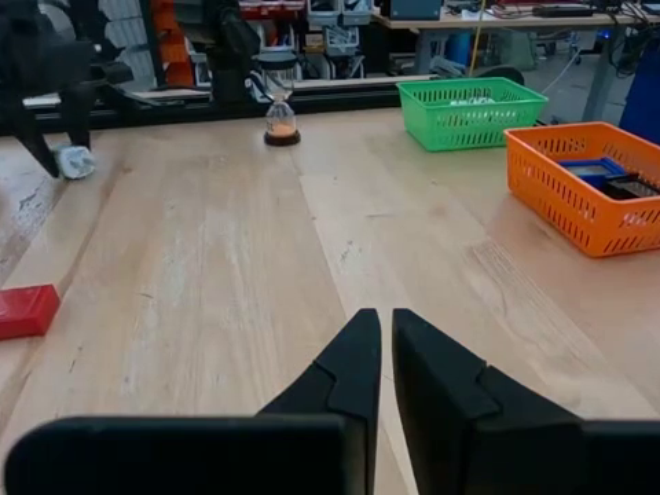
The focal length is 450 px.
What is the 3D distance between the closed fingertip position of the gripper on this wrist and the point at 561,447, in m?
0.072

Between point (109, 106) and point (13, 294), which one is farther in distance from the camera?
point (109, 106)

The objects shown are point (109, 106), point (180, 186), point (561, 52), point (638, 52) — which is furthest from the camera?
point (561, 52)

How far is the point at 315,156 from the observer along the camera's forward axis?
521 mm

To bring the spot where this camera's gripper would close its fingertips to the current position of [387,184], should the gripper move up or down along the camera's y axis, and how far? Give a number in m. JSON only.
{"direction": "up", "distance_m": 0.082}

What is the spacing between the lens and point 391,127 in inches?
23.66

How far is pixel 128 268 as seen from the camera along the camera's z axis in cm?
34.3

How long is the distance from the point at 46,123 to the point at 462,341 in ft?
1.968

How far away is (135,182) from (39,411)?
0.286m

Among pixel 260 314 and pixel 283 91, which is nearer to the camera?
pixel 260 314

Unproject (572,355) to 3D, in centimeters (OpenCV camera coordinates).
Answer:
(14.4, 6.4, 26.0)

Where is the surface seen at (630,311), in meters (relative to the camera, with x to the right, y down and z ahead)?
(0.199, 0.042, 0.289)

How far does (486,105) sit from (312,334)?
0.351m

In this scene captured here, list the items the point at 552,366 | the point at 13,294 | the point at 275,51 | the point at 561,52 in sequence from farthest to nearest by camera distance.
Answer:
the point at 561,52 → the point at 275,51 → the point at 13,294 → the point at 552,366

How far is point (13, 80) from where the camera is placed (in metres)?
0.412

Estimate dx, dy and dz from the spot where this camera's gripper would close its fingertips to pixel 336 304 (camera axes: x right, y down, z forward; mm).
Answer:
(-9, 20, 194)

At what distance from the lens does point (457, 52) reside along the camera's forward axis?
3.467 metres

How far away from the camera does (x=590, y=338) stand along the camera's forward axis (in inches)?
10.63

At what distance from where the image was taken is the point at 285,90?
531mm

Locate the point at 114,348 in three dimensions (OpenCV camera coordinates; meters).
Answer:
(-0.131, 0.061, 0.274)

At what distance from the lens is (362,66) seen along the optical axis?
2185 millimetres

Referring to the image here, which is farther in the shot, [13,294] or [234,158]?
[234,158]

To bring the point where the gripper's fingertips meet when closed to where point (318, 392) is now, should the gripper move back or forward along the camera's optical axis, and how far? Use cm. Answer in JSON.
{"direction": "back", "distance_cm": 4.4}

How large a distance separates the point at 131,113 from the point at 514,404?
656mm

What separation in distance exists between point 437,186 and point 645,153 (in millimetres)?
183

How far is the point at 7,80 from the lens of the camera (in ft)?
1.353

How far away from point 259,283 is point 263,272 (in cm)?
1.3
